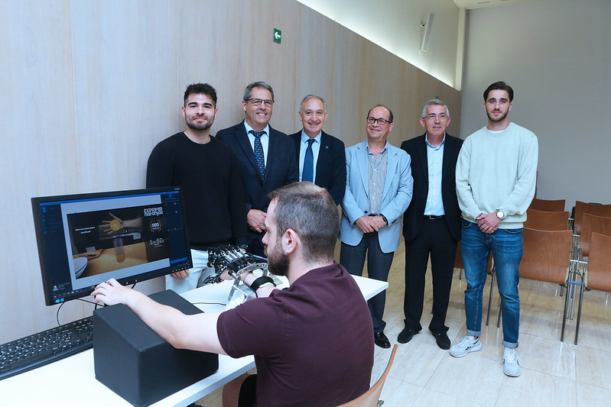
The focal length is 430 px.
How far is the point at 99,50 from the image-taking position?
227cm

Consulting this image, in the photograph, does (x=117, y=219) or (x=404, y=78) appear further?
(x=404, y=78)

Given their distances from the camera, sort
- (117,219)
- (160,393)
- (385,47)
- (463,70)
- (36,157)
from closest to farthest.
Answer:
(160,393)
(117,219)
(36,157)
(385,47)
(463,70)

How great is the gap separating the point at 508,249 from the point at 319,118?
1568 mm

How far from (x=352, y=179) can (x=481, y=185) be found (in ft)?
2.90

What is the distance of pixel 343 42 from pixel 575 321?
3.39m

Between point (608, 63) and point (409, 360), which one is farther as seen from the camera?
point (608, 63)

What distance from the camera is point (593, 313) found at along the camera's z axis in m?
3.88

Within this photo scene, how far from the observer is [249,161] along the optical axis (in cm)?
281

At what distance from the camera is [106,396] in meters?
1.17

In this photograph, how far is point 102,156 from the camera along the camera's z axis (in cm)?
235

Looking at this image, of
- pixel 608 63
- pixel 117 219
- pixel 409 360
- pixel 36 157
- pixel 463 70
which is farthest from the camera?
pixel 463 70

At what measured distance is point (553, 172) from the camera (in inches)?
310

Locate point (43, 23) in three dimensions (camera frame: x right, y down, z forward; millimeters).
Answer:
(-1252, -864, 2041)

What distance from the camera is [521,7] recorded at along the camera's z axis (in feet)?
26.1

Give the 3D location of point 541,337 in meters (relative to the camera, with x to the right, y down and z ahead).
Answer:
(1.87, 1.06, 3.37)

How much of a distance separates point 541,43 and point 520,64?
18.6 inches

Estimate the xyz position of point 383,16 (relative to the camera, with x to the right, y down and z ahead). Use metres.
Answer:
(1.01, -2.42, 5.51)

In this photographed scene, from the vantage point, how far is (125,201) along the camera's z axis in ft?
5.15

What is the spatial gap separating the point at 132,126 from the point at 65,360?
1490 mm

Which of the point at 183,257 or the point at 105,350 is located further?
the point at 183,257

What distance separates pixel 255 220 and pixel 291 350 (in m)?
1.73

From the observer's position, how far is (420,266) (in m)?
3.25
